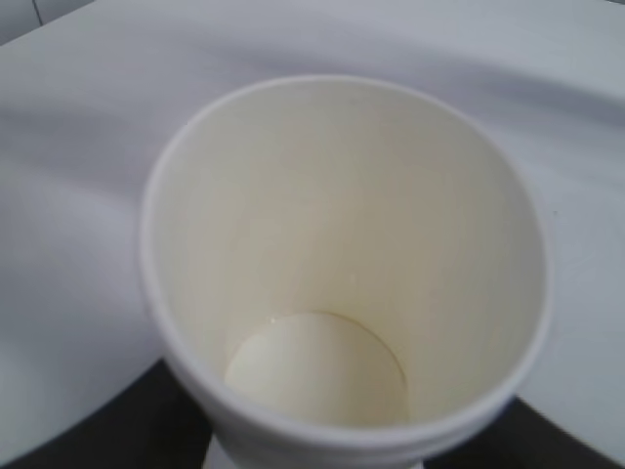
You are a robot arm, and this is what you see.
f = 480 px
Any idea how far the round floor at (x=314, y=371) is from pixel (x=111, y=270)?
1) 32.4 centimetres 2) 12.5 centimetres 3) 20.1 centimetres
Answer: 2
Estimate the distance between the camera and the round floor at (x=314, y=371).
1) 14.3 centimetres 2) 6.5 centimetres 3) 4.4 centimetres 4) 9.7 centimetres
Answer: 1
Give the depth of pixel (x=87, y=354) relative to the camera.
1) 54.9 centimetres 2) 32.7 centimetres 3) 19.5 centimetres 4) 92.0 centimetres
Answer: 3
